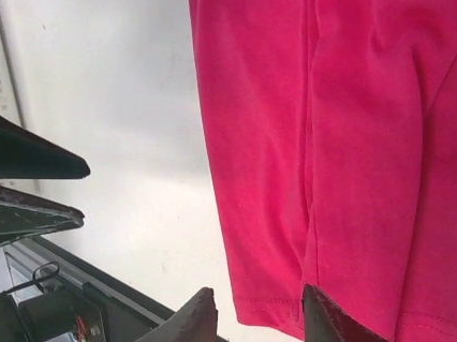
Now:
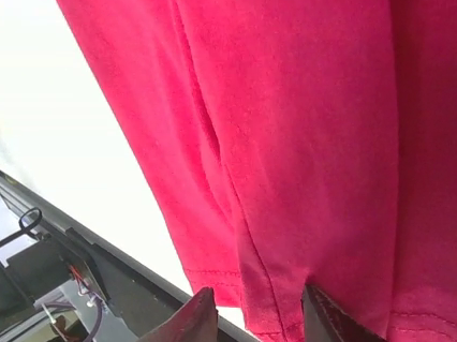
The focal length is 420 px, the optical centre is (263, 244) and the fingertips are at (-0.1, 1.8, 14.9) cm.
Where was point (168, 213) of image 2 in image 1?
[233, 256]
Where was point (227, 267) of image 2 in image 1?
[274, 295]
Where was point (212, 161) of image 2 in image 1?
[296, 214]
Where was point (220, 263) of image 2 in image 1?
[268, 292]
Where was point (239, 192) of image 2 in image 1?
[318, 231]
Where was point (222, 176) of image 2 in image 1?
[307, 221]
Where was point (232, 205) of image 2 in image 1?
[308, 240]
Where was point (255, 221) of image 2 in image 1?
[324, 249]
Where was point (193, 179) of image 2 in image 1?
[267, 230]
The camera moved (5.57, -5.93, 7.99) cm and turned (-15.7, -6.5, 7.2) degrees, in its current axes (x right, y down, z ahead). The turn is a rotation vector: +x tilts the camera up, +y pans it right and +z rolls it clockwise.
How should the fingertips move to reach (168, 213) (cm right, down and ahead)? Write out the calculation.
Match in image 1: (233, 256)
Lens distortion: small
Corrected for the turn = (233, 256) rotated by (15.7, 6.5, -7.2) degrees = (275, 140)
Disparity in x = 275 - 168 = 107 px
Pixels from centre = 275 - 263 = 12 px
Depth = (focal length * move right - pixels from centre * move ahead) / disparity = (420 * 5.57 - 12 * 7.99) / 107 = (2339.4 - 95.88) / 107 = 2243.52 / 107 = 21.0 cm
Right of the camera = (x - centre x) * depth / focal length = (168 - 263) * 21.0 / 420 = -4.8 cm
Down from the camera = (y - centre y) * depth / focal length = (213 - 244) * 21.0 / 420 = -1.6 cm
Offset = (right, down, depth) - fingertips = (-4.8, -1.6, 21.0) - (-0.1, 1.8, 14.9) = (-4.7, -3.4, 6.1) cm
Between the fingers? no
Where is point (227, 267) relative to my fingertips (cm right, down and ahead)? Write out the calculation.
Match in image 1: (274, 295)
Lens distortion: small
Corrected for the turn = (274, 295) rotated by (15.7, 6.5, -7.2) degrees = (321, 174)
Disparity in x = 321 - 227 = 94 px
Pixels from centre = 321 - 263 = 58 px
Depth = (focal length * move right - pixels from centre * move ahead) / disparity = (420 * 5.57 - 58 * 7.99) / 94 = (2339.4 - 463.42) / 94 = 1875.98 / 94 = 20.0 cm
Right of the camera = (x - centre x) * depth / focal length = (227 - 263) * 20.0 / 420 = -1.7 cm
Down from the camera = (y - centre y) * depth / focal length = (267 - 244) * 20.0 / 420 = 1.1 cm
Offset = (right, down, depth) - fingertips = (-1.7, 1.1, 20.0) - (-0.1, 1.8, 14.9) = (-1.6, -0.7, 5.1) cm
Between the fingers? no
